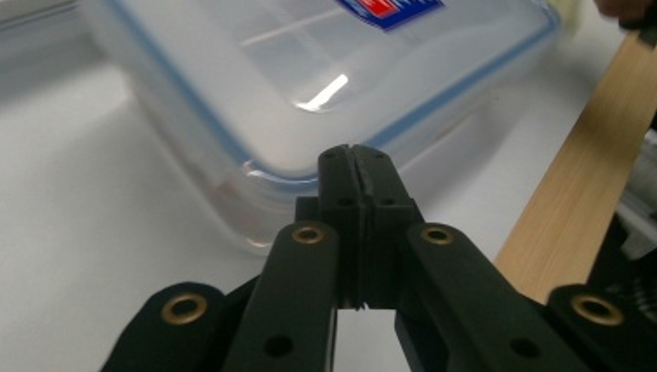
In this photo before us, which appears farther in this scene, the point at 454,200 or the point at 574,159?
the point at 574,159

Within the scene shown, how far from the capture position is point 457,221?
0.198 m

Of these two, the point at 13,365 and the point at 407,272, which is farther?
the point at 13,365

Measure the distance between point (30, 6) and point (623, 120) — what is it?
414 mm

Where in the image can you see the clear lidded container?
(305, 75)

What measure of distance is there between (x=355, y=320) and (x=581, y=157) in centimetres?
21.6

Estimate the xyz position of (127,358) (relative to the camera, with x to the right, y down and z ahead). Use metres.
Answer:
(-0.027, 0.024, 0.051)

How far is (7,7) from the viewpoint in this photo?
0.173m

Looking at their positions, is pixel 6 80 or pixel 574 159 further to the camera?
pixel 574 159

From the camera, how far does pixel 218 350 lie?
0.187 feet

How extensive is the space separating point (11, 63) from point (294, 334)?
7.97 inches

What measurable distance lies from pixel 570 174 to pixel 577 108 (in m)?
0.063

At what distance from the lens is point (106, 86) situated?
7.12 inches

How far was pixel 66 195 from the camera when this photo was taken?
15.0 centimetres

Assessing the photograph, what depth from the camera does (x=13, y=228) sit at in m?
0.138

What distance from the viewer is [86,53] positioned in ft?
0.613

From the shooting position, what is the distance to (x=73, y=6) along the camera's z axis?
19.5 centimetres

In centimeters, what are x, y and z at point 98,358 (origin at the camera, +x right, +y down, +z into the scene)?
(-7.8, 5.9, 12.5)
